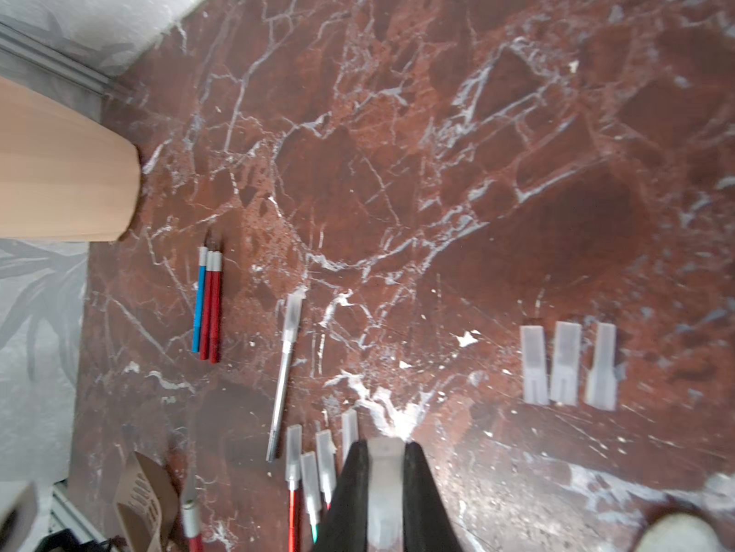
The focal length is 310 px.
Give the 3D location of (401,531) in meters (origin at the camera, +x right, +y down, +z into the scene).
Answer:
(0.009, 0.061, 0.079)

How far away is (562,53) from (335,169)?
0.583ft

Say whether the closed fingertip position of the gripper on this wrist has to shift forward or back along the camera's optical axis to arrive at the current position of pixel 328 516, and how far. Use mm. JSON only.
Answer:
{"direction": "back", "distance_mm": 28}

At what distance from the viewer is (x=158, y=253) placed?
44.5 centimetres

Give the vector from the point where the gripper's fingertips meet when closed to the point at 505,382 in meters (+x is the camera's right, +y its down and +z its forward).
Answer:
(0.080, 0.010, 0.091)

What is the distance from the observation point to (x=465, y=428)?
0.198 metres

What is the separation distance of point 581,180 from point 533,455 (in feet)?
0.494

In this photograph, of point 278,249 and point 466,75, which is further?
point 278,249

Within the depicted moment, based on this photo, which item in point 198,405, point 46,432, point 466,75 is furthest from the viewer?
point 46,432

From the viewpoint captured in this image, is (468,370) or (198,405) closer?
(468,370)

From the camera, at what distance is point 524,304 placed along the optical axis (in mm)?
184

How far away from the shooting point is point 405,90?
9.52 inches

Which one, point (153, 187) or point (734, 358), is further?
point (153, 187)

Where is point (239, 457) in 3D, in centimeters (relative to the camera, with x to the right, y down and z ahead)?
(-12.8, 17.1, 31.8)

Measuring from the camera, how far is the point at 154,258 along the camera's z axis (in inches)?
17.74

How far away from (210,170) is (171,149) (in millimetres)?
109

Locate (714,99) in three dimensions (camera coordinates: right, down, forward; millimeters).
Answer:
(170, -80, 143)

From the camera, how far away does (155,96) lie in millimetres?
485

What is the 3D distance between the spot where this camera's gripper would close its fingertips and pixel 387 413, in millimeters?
142

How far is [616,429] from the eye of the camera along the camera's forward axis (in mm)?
155

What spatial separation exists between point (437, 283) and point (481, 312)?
0.035 m

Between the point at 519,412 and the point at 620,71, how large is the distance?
189 millimetres

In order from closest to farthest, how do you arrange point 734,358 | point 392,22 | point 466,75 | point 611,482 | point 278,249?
point 734,358 < point 611,482 < point 466,75 < point 392,22 < point 278,249

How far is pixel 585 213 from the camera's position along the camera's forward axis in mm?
170

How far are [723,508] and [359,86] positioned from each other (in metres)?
0.330

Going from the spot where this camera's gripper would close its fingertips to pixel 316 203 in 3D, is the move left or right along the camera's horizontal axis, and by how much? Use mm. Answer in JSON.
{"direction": "left", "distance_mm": 51}

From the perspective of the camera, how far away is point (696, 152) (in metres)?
0.145
